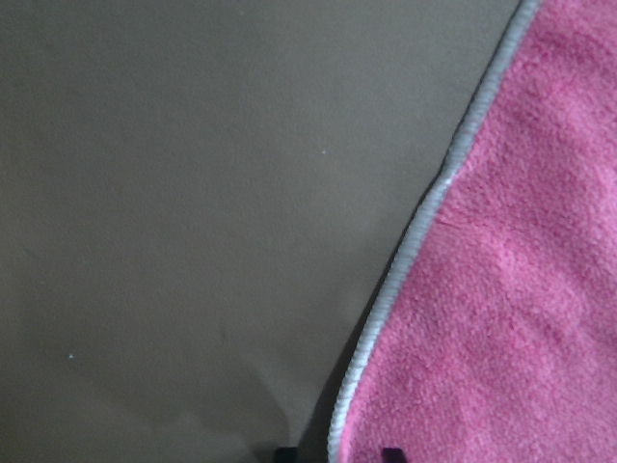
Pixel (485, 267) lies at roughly 6 inches from the camera.
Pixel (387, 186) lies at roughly 6 inches from the camera.
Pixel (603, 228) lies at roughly 6 inches from the camera.
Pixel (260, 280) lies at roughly 6 inches from the camera.
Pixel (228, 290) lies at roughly 6 inches from the camera.
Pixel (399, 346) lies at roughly 6 inches from the camera.
